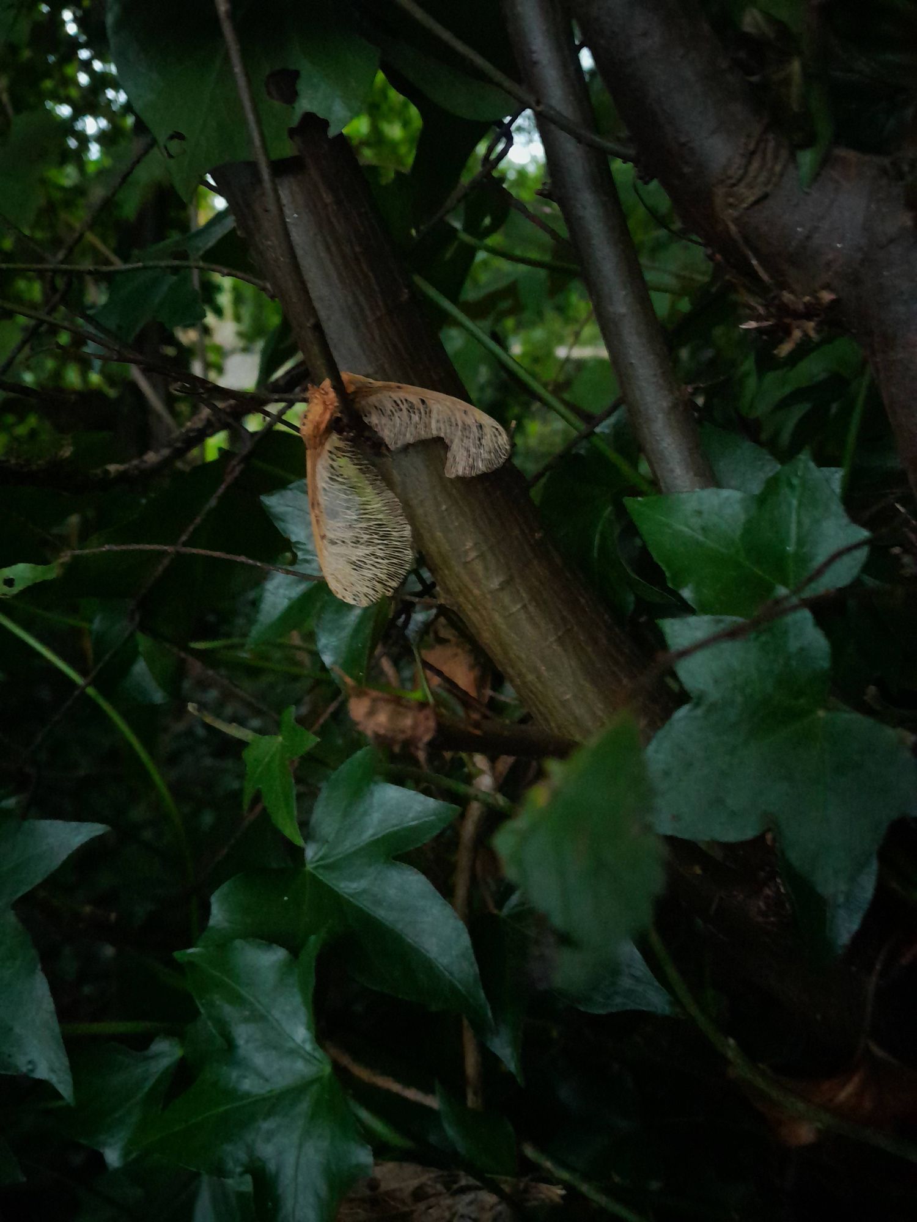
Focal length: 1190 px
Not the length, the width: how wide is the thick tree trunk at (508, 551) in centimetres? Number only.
2.2

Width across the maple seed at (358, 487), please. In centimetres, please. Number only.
4.0

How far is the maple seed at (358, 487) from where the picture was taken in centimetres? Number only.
22.2

